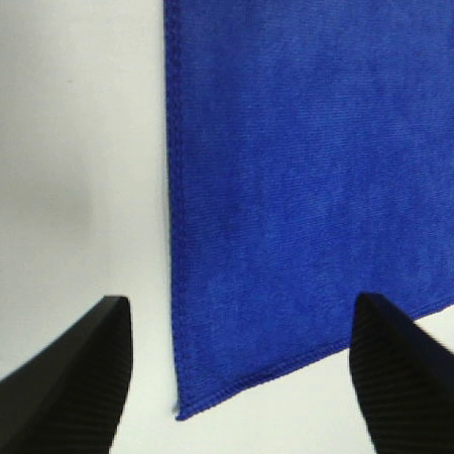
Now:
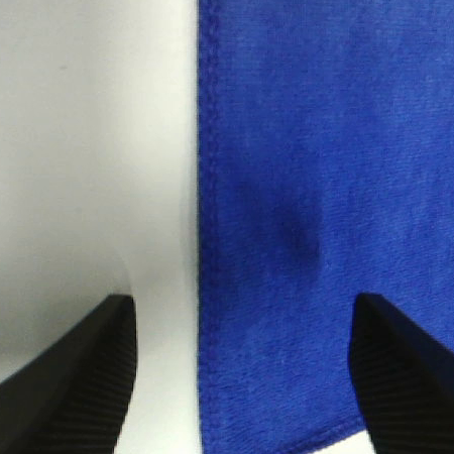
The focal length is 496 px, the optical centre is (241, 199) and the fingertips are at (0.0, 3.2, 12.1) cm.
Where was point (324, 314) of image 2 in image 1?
[267, 272]
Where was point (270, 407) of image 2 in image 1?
[228, 345]
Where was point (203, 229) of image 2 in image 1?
[173, 203]
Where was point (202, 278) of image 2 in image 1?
[173, 241]
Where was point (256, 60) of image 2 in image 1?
[208, 78]
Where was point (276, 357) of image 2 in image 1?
[231, 305]
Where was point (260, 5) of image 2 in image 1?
[210, 40]
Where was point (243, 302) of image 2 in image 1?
[204, 259]
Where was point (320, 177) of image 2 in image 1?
[259, 165]
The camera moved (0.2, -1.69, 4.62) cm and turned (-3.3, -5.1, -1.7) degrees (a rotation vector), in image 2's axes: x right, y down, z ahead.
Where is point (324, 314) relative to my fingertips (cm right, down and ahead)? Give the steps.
In image 1: (267, 272)
Lens distortion: small
With the camera's turn undone = (267, 272) rotated by (3.3, 5.1, 1.7) degrees = (310, 245)
Shift in y = 245 - 314 = -69 px
Pixels from centre = 245 - 199 = 46 px
Depth = (focal length * move down - pixels from centre * move ahead) / shift = (496 * (-1.69) - 46 * 4.62) / (-69) = (-838.24 - 212.52) / (-69) = -1050.76 / (-69) = 15.2 cm
Right of the camera = (x - centre x) * depth / focal length = (324 - 241) * 15.2 / 496 = 2.5 cm
Down from the camera = (y - centre y) * depth / focal length = (314 - 199) * 15.2 / 496 = 3.5 cm
Offset = (right, down, depth) - fingertips = (2.5, 3.5, 15.2) - (0.0, 3.2, 12.1) = (2.5, 0.3, 3.1) cm
Would the fingertips close on that exact spot? no
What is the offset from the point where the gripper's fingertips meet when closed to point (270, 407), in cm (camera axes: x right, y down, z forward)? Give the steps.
In image 1: (228, 345)
Lens distortion: small
With the camera's turn undone = (228, 345) rotated by (3.3, 5.1, 1.7) degrees = (268, 315)
Shift in y = 315 - 407 = -92 px
Pixels from centre = 315 - 199 = 116 px
Depth = (focal length * move down - pixels from centre * move ahead) / shift = (496 * (-1.69) - 116 * 4.62) / (-92) = (-838.24 - 535.92) / (-92) = -1374.16 / (-92) = 14.9 cm
Right of the camera = (x - centre x) * depth / focal length = (270 - 241) * 14.9 / 496 = 0.9 cm
Down from the camera = (y - centre y) * depth / focal length = (407 - 199) * 14.9 / 496 = 6.2 cm
Offset = (right, down, depth) - fingertips = (0.9, 6.2, 14.9) - (0.0, 3.2, 12.1) = (0.9, 3.0, 2.8) cm
Would the fingertips close on that exact spot? no
